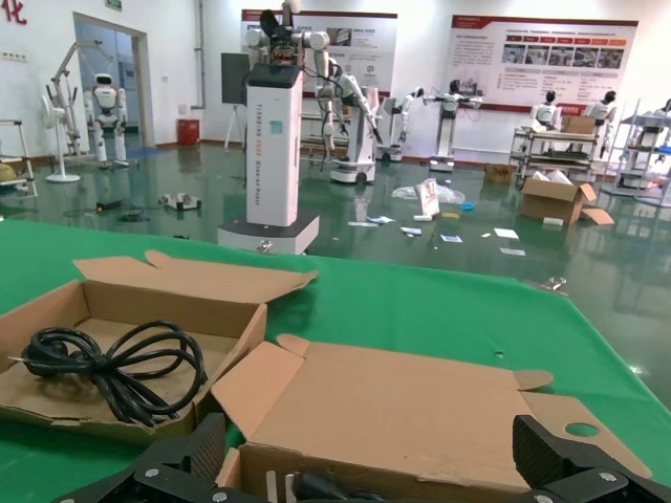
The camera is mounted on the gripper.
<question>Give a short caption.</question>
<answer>Cardboard boxes in a robotics lab</answer>
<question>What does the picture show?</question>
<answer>Open cardboard boxes, one holding a coiled black cable, sit on a green-covered table in a large room with several robots in the background.</answer>
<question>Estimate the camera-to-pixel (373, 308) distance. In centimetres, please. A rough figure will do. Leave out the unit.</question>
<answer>62</answer>
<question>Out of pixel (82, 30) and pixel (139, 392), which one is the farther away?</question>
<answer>pixel (82, 30)</answer>
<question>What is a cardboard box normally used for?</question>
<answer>It is used for storing, packing or shipping things.</answer>
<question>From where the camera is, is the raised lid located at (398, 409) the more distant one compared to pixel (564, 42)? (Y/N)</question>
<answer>N</answer>
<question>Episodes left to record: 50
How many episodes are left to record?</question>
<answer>There are 50 episodes left to record.</answer>
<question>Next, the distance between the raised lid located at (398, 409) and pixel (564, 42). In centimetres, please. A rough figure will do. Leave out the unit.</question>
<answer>713</answer>
